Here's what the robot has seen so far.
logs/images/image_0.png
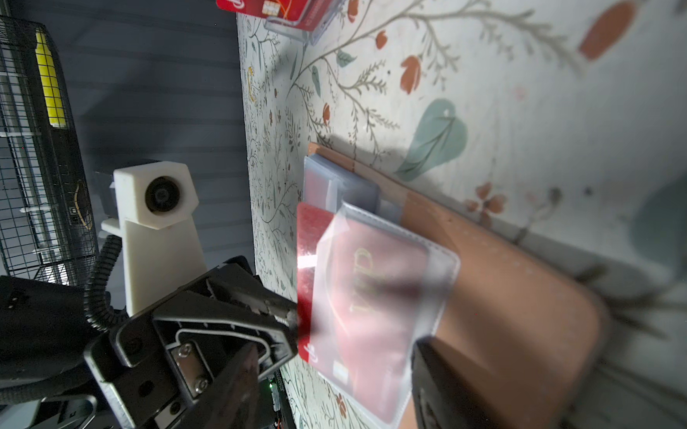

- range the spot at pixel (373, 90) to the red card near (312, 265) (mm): 76
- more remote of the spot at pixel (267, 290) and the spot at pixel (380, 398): spot at pixel (267, 290)
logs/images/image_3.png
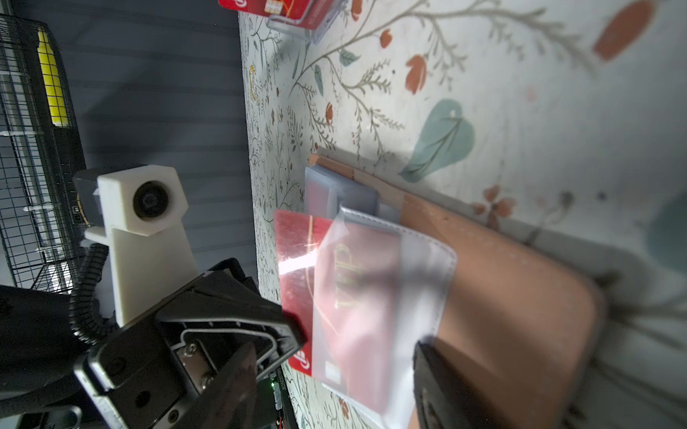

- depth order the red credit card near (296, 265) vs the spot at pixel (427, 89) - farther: red credit card near (296, 265)
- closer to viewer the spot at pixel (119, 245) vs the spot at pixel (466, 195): spot at pixel (466, 195)
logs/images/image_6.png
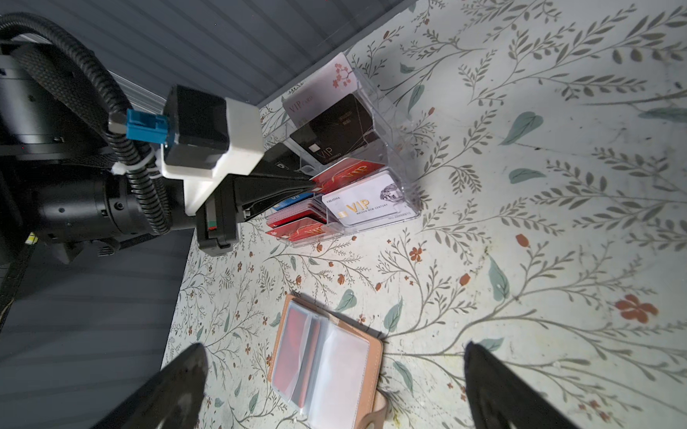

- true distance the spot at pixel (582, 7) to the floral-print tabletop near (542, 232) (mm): 171
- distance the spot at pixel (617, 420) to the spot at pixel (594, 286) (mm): 67
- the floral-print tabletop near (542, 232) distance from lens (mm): 191
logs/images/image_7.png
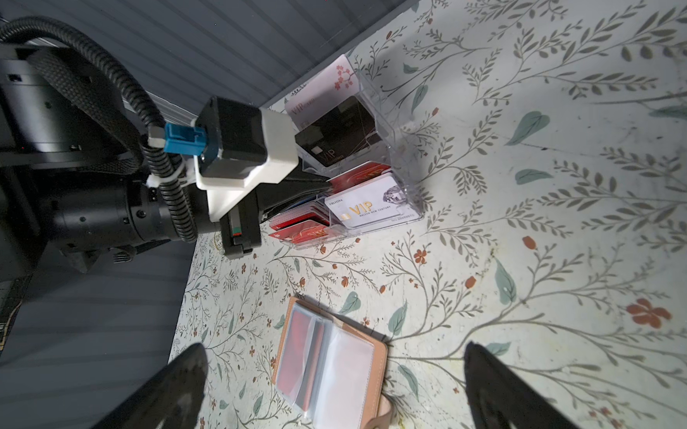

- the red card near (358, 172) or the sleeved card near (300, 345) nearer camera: red card
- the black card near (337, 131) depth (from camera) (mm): 257
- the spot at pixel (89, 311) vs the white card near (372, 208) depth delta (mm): 292
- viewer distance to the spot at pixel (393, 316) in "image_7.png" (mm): 254
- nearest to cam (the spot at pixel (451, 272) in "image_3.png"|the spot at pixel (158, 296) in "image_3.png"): spot at pixel (451, 272) in "image_3.png"
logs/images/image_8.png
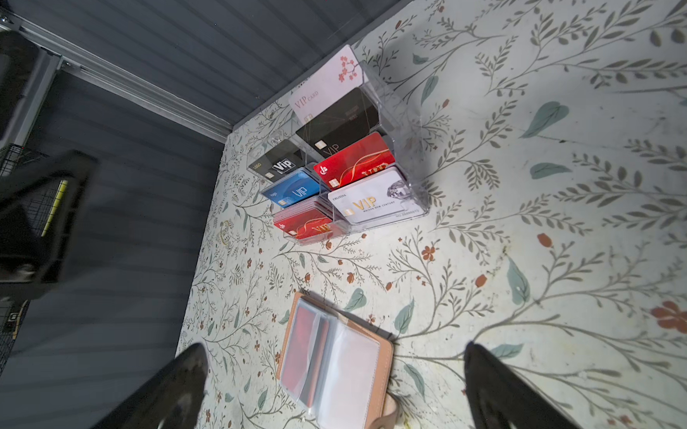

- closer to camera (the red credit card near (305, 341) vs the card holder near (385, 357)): card holder
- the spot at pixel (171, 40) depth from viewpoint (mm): 502
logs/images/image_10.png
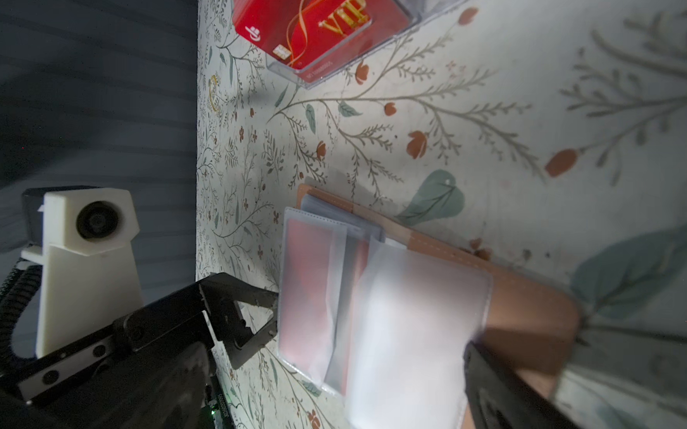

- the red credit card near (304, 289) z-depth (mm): 153
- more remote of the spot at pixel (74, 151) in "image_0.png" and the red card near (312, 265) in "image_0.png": spot at pixel (74, 151) in "image_0.png"
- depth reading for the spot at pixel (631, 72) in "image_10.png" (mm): 68
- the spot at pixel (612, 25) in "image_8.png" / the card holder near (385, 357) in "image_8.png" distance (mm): 292
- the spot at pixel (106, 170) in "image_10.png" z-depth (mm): 490
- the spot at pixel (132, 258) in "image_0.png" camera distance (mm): 145
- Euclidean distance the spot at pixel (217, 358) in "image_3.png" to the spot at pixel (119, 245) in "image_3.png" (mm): 80
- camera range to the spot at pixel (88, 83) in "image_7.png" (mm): 147
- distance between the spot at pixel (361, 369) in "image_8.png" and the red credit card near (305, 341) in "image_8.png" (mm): 80
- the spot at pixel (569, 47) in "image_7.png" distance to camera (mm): 206
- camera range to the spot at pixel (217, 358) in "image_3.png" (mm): 150
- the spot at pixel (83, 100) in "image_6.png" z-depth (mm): 162
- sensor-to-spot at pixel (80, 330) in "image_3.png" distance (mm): 151
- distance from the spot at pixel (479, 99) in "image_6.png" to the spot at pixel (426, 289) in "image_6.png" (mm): 173
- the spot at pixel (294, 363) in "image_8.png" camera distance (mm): 308
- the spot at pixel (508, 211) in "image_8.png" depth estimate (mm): 204
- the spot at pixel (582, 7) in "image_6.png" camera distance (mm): 207
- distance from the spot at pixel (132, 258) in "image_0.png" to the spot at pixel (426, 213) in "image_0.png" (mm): 159
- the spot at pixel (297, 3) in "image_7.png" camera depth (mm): 397
